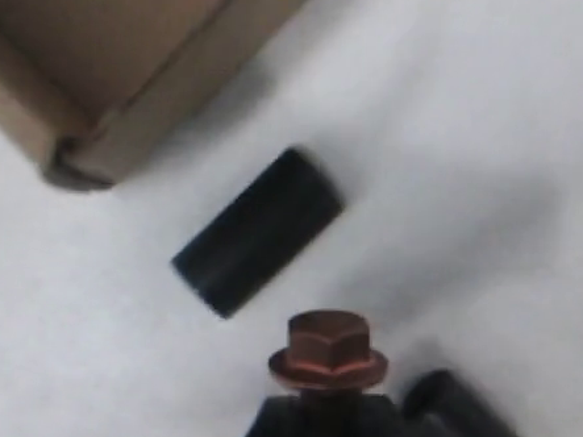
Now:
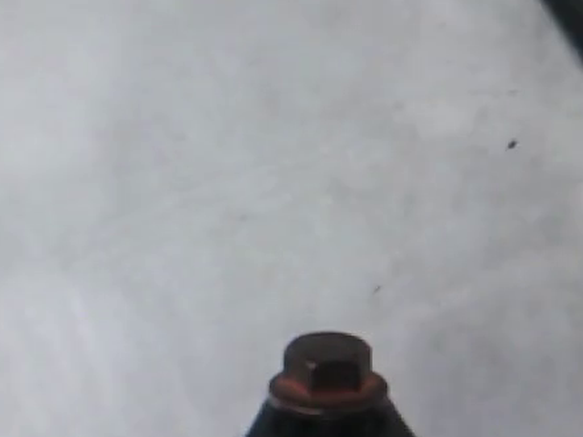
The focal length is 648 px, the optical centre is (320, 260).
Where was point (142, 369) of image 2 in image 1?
out of view
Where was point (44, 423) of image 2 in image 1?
out of view
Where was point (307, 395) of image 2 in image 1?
on the gripper
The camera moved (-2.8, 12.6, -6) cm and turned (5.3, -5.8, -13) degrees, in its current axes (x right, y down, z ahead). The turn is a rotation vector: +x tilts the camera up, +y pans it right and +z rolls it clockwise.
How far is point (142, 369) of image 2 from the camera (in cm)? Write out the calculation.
Match in image 1: out of view, so can't triangulate
Estimated depth ≈ 21.7 cm
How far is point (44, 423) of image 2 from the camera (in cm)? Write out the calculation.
Match in image 1: out of view, so can't triangulate
Estimated depth ≈ 21.1 cm
